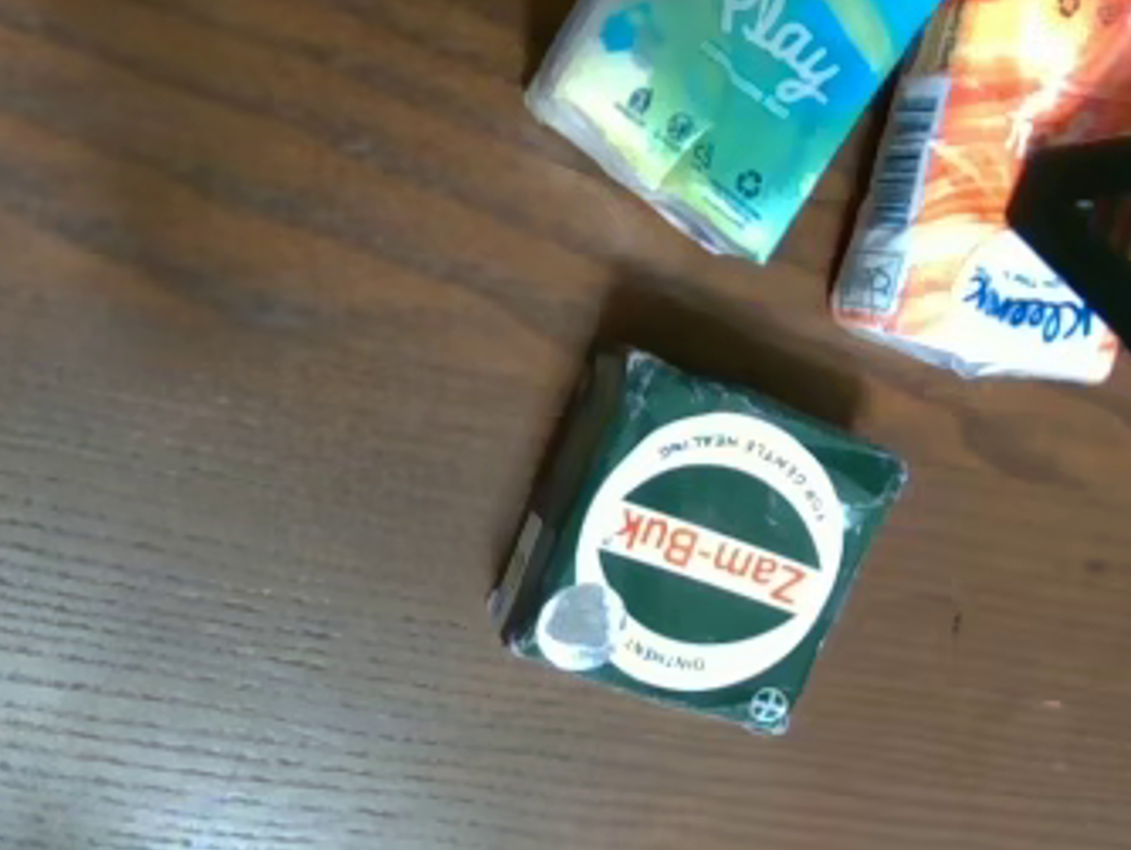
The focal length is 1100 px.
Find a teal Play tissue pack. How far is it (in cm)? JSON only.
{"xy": [743, 28], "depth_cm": 18.1}
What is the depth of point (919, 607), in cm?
25.5
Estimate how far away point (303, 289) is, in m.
0.206
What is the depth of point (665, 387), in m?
0.199
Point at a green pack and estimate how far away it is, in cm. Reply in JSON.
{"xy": [712, 502], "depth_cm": 20.6}
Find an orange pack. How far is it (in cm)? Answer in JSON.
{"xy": [1068, 59], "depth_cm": 19.9}
